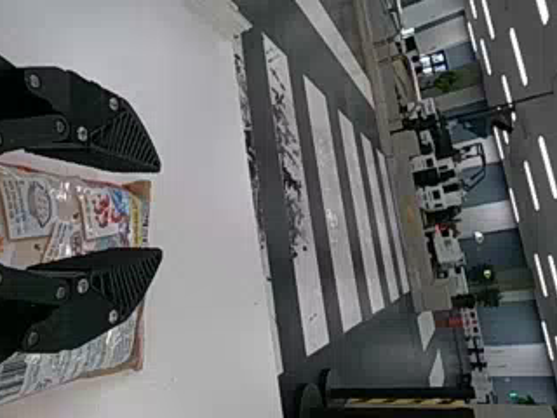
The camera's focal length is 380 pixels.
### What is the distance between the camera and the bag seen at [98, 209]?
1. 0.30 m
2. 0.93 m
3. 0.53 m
1

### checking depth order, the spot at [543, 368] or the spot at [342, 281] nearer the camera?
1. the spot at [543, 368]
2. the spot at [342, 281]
2

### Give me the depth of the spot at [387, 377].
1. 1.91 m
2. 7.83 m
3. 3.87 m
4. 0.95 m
3

